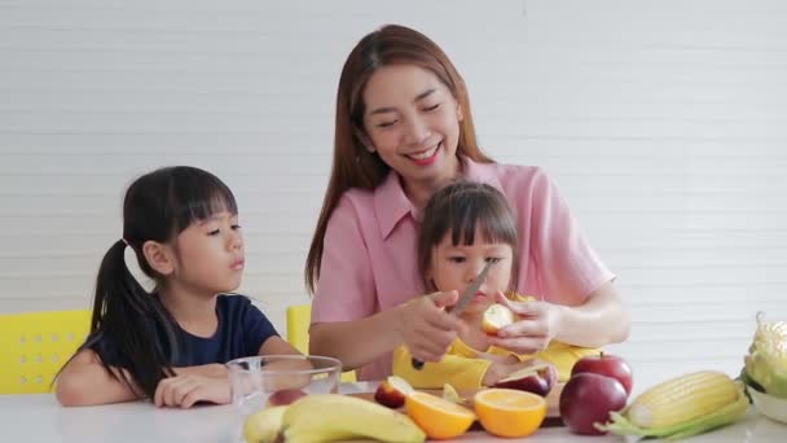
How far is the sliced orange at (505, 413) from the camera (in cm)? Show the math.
Edges: (472, 403), (547, 412)
Actual size ≈ 8.7 cm
Size in pixels = √((547 - 472)² + (412 - 403)²) = 76 px
Focal length ≈ 860 px
Distance from the camera = focal length · actual size / size in pixels = 860 · 8.7 / 76 = 98.4 cm
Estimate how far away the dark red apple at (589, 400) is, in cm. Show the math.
Edges: (559, 403), (626, 403)
Actual size ≈ 7.9 cm
Size in pixels = 626 - 559 = 67 px
Distance from the camera = focal length · actual size / size in pixels = 860 · 7.9 / 67 = 101.4 cm
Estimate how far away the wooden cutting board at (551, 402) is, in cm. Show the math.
Edges: (350, 394), (563, 385)
Actual size ≈ 28.7 cm
Size in pixels = √((563 - 350)² + (394 - 385)²) = 213 px
Distance from the camera = focal length · actual size / size in pixels = 860 · 28.7 / 213 = 115.9 cm
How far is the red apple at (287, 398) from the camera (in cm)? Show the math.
Edges: (268, 399), (306, 394)
Actual size ≈ 4.7 cm
Size in pixels = √((306 - 268)² + (399 - 394)²) = 38 px
Distance from the camera = focal length · actual size / size in pixels = 860 · 4.7 / 38 = 106.4 cm
